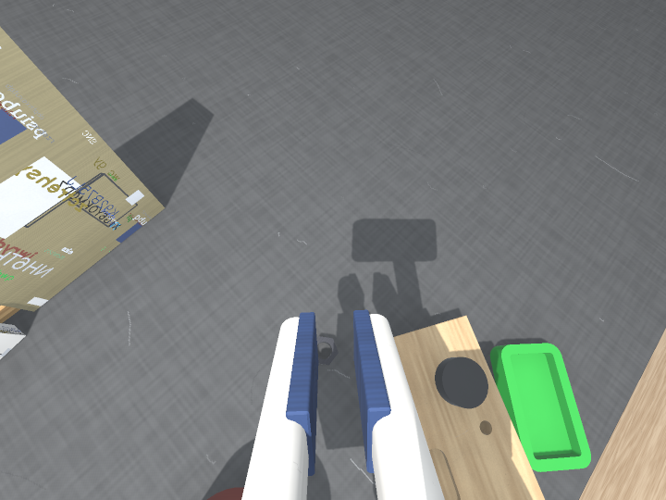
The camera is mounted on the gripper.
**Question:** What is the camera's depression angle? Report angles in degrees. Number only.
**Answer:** 68

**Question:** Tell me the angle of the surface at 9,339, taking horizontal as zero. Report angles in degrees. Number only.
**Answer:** 89

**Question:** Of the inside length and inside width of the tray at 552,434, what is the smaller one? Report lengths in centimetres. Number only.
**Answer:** 4

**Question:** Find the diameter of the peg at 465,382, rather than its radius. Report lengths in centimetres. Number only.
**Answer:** 3

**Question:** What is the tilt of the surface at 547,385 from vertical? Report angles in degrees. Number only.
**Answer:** 90

